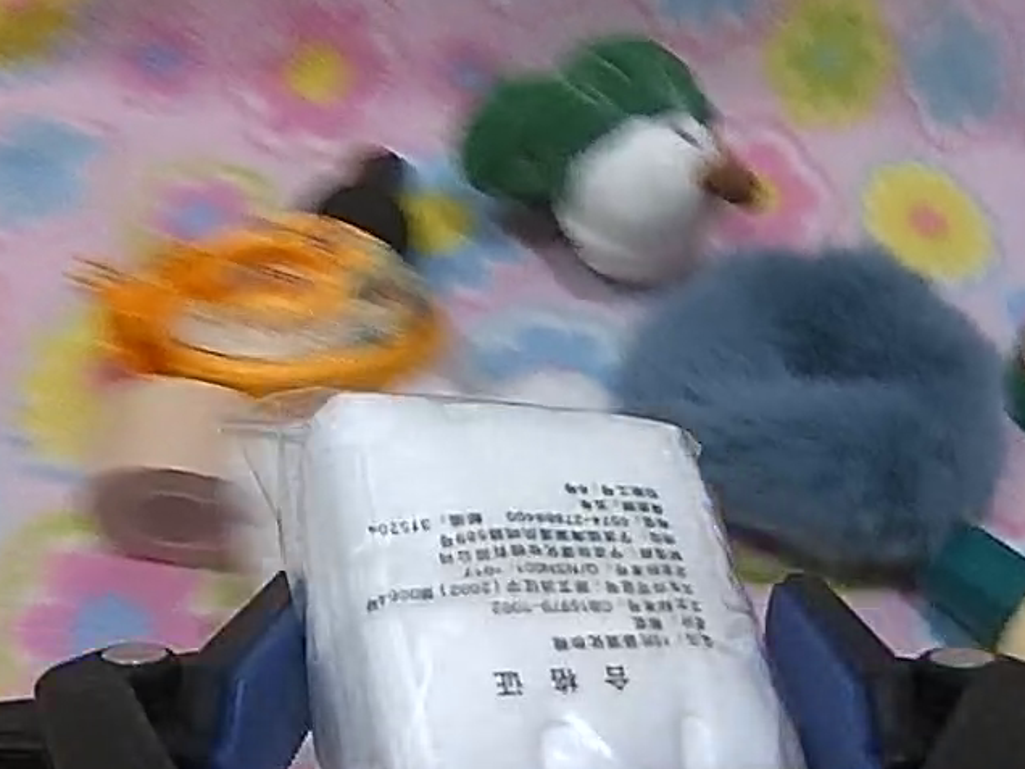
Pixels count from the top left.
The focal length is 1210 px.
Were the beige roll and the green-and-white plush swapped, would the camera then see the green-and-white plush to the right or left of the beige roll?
left
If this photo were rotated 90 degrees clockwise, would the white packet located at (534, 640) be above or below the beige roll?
below
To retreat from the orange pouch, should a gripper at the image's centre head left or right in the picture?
right
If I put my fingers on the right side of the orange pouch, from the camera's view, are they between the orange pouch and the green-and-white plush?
yes
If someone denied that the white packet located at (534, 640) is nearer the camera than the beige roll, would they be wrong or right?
wrong
